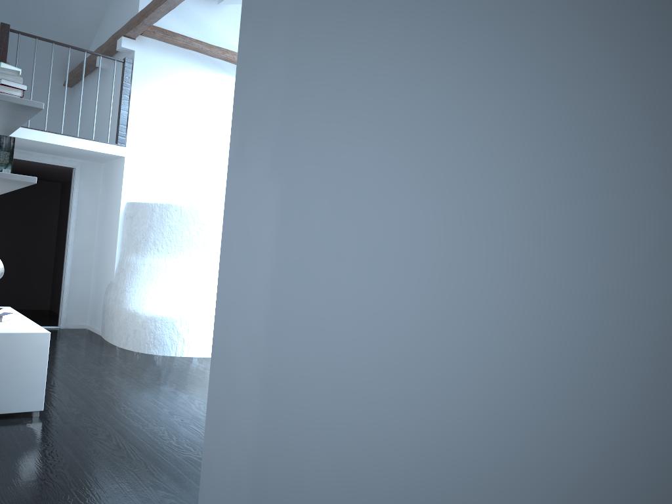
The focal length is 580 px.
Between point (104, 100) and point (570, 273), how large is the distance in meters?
8.15

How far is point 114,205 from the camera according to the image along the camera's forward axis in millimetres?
6918

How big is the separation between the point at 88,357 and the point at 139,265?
131cm

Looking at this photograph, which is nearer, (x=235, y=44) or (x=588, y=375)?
(x=588, y=375)

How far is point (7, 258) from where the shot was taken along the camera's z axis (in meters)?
8.76

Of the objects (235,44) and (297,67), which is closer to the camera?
(297,67)

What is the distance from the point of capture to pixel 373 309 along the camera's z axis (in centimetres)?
59

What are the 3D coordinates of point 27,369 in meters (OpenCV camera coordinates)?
(-1.82, 0.70, 3.44)

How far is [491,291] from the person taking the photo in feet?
1.56

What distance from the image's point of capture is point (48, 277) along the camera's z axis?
29.9ft

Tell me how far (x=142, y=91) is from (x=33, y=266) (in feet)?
12.6

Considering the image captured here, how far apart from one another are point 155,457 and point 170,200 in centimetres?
460

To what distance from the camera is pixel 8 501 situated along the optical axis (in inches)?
91.5

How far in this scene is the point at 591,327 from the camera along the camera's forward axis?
407 millimetres

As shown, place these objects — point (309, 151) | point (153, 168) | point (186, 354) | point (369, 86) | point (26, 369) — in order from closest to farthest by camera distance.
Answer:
point (369, 86) < point (309, 151) < point (26, 369) < point (186, 354) < point (153, 168)

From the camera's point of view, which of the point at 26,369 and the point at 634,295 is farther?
the point at 26,369

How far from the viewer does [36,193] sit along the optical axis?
8.97 metres

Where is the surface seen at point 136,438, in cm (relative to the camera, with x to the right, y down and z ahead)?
(-111, 104, 324)

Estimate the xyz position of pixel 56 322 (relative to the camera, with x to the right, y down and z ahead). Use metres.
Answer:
(-3.71, 0.94, 7.73)

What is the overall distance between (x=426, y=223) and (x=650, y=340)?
0.22 meters

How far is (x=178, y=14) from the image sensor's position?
708cm

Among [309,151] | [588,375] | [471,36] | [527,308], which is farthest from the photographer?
[309,151]

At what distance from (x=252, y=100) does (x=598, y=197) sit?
21.4 inches
